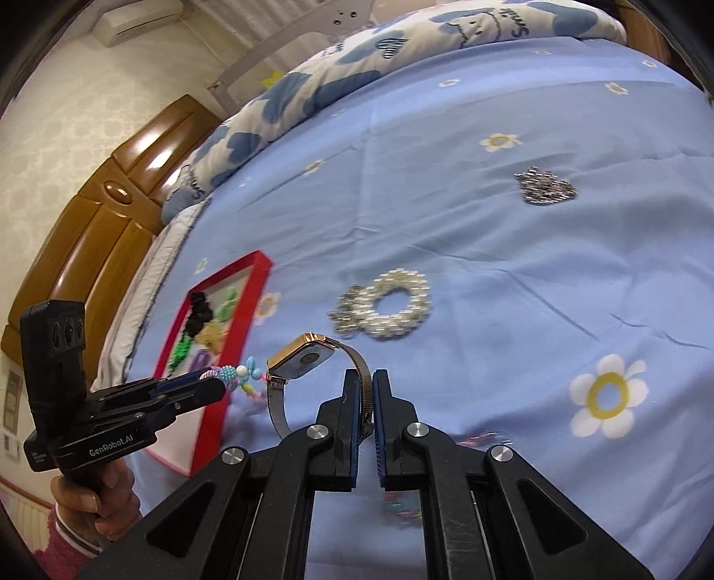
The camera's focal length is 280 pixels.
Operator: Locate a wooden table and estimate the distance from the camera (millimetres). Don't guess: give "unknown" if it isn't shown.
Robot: unknown
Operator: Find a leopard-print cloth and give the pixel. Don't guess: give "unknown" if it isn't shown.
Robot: unknown
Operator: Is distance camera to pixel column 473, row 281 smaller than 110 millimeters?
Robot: No
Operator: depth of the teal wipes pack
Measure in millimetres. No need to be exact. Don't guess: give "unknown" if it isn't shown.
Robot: unknown
